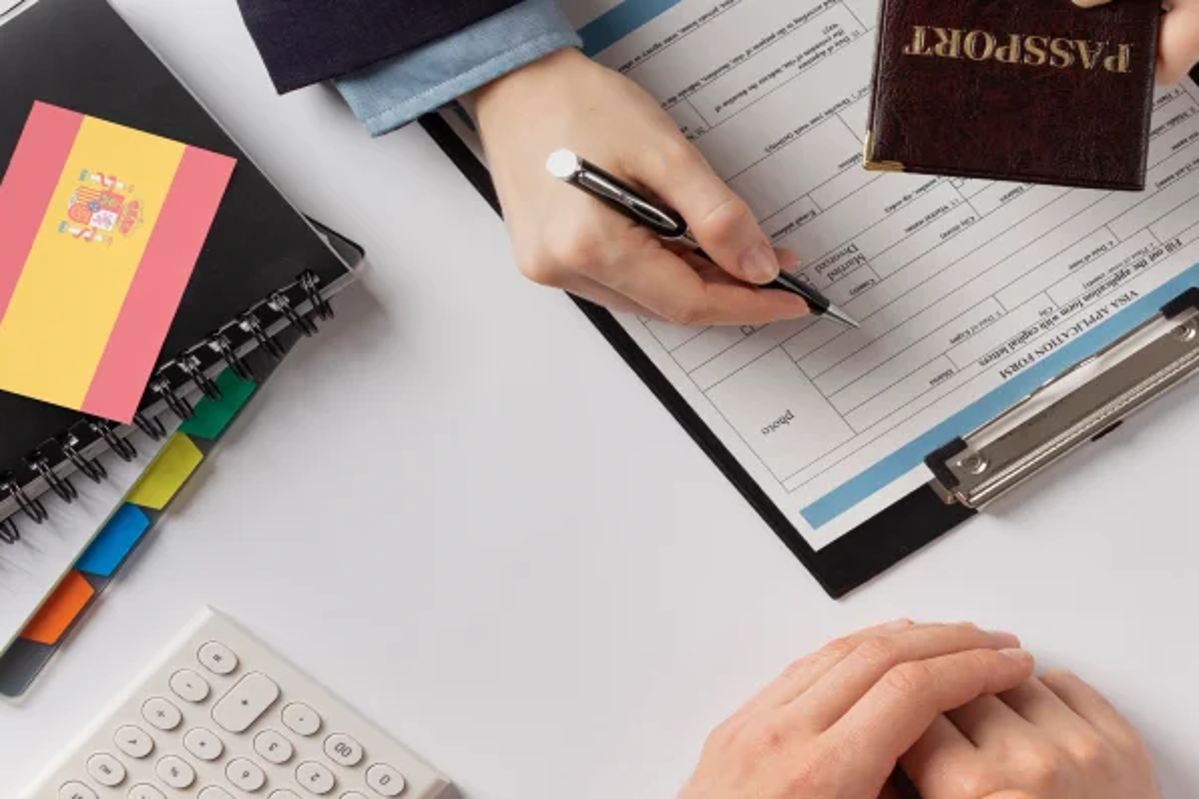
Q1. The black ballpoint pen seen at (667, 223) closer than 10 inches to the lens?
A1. Nope

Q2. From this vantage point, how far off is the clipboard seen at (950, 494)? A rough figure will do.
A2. Roughly 25 inches.

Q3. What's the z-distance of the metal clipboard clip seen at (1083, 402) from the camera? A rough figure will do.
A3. 25 inches, roughly.

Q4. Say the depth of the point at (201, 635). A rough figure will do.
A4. The camera is 25 inches from the point at (201, 635).

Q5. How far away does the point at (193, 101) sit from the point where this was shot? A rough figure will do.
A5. About 25 inches from the camera.

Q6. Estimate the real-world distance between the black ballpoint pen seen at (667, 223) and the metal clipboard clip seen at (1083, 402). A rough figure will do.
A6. I get 6 inches.

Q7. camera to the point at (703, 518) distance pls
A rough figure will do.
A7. Depth: 26 inches.

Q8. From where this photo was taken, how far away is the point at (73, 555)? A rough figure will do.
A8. It's 25 inches away.

